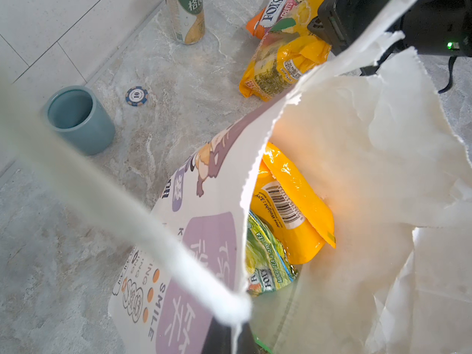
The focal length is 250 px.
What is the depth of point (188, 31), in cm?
49.1
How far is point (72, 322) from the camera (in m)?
0.330
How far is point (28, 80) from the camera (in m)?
0.424
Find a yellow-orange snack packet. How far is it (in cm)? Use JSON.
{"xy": [287, 203], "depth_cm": 25.4}
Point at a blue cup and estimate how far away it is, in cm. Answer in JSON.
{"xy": [75, 113], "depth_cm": 41.2}
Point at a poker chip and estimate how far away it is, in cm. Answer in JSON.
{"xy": [135, 98], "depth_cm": 46.8}
